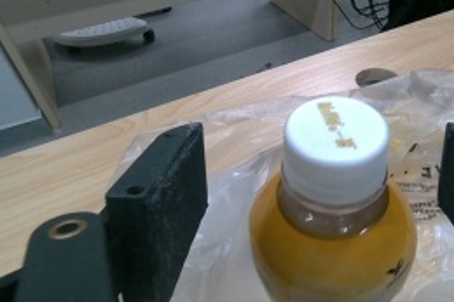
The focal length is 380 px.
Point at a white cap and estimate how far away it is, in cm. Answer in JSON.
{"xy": [336, 133], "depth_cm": 10.4}
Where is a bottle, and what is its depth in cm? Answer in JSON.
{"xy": [332, 229], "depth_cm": 11.1}
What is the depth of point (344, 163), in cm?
9.7
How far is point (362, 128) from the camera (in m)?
0.106
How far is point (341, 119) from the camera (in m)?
0.109
